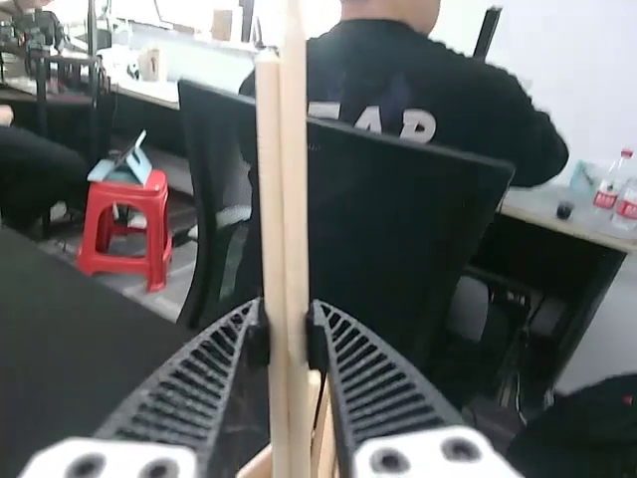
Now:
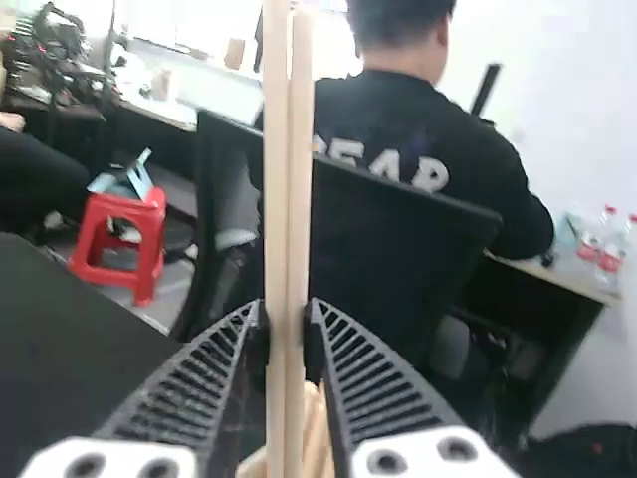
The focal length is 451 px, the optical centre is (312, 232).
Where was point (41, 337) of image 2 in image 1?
[38, 336]
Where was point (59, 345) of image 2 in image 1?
[58, 343]
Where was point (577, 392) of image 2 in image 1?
[600, 343]
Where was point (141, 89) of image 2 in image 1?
[129, 70]
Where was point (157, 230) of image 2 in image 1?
[162, 213]
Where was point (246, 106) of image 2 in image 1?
[236, 77]
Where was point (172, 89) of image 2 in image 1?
[161, 67]
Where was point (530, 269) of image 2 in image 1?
[544, 221]
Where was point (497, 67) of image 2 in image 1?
[496, 11]
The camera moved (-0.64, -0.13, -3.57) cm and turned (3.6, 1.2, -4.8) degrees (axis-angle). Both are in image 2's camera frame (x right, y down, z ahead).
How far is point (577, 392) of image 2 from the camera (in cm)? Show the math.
Match in image 1: (600, 343)
Lens distortion: small
Without the rotation = (600, 343) rotated by (-3.6, -1.2, 4.8) degrees = (581, 396)
Disparity in x = 581 − 577 = 4 px, too small to triangulate
Depth ≈ 163.5 cm
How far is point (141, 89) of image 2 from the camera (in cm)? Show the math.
Match in image 1: (129, 70)
Lens distortion: small
Without the rotation = (129, 70) rotated by (-3.6, -1.2, 4.8) degrees = (135, 85)
Disparity in x = 135 − 141 = -6 px, too small to triangulate
Depth ≈ 207.5 cm
